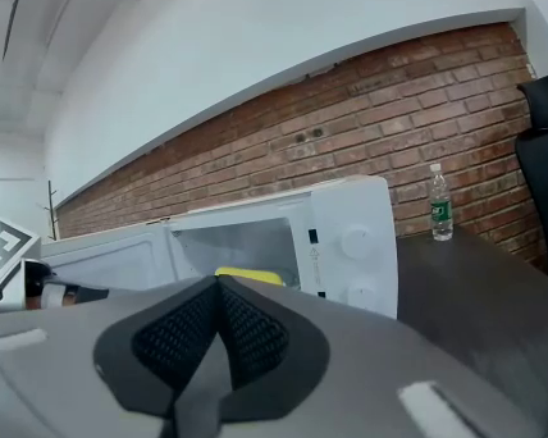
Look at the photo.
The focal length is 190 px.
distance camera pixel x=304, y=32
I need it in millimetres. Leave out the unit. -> 517
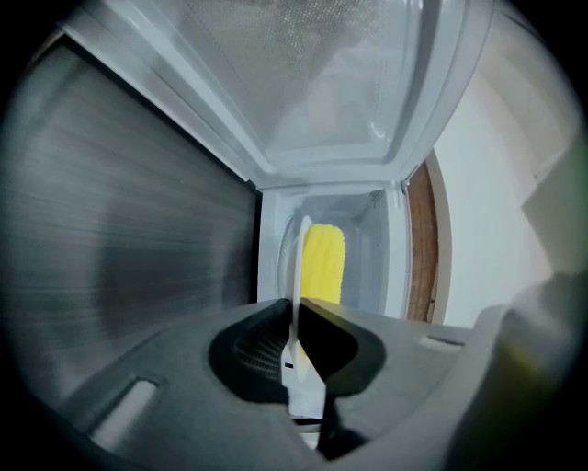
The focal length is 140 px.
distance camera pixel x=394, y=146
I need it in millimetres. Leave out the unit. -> 114
